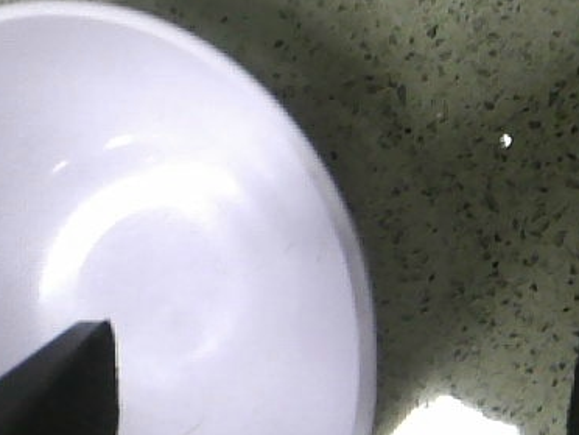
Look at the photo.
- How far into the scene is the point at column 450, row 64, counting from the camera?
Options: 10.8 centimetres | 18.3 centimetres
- 18.3 centimetres
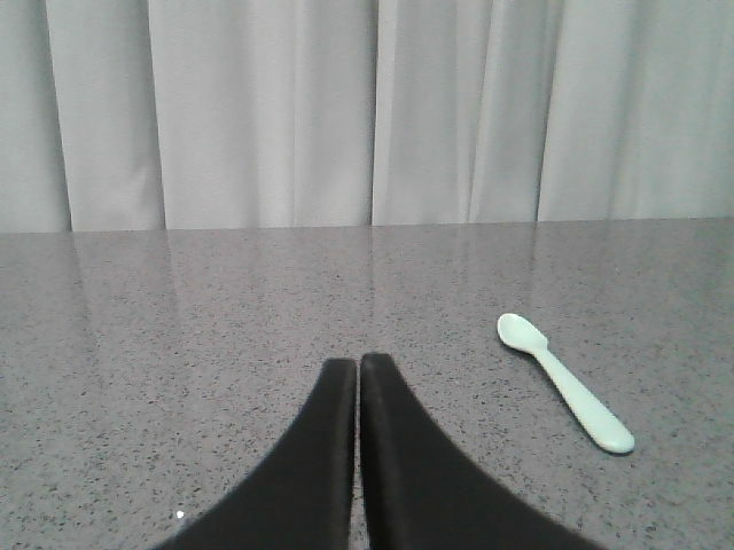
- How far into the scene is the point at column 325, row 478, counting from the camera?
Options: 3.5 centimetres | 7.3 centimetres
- 7.3 centimetres
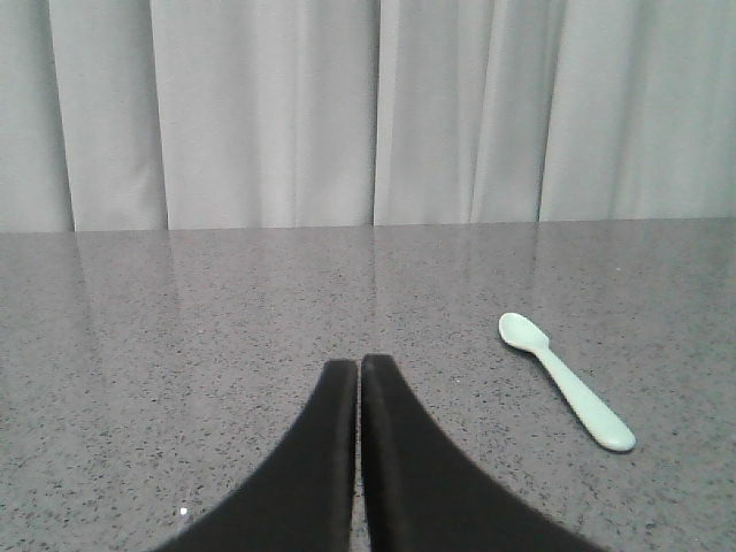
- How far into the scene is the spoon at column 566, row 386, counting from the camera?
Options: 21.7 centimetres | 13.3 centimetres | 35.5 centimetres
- 35.5 centimetres
